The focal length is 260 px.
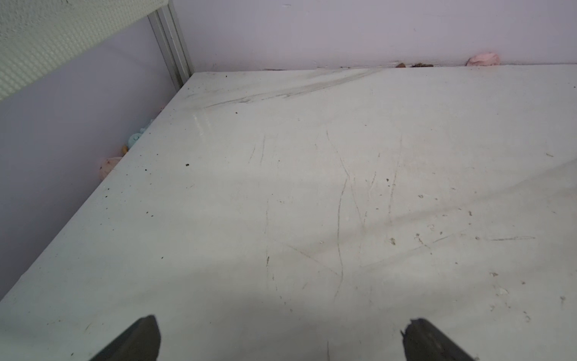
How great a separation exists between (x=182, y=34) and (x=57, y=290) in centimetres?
37.2

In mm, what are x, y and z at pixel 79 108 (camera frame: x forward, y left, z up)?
(289, 236, 76)

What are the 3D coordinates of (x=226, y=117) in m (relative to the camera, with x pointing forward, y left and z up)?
(0.343, 0.083, 0.078)

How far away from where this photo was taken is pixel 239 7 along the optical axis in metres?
0.375

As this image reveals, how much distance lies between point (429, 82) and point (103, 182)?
0.415m

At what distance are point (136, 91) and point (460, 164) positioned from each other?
1.367 feet

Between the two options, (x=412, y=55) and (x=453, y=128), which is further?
(x=412, y=55)

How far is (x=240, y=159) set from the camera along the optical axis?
0.924ft

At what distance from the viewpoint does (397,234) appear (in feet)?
0.658

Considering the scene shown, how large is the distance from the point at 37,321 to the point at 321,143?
0.907 ft

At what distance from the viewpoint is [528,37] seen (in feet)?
1.093

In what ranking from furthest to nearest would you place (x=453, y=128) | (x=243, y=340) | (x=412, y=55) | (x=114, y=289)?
(x=412, y=55) → (x=453, y=128) → (x=114, y=289) → (x=243, y=340)

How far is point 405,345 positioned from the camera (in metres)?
0.144

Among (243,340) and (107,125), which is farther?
(107,125)

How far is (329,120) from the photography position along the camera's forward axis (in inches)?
12.32

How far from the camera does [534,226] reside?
0.194 meters

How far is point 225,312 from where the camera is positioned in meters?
0.173

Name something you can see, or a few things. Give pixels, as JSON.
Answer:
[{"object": "white mesh two-tier rack", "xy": [24, 41]}]
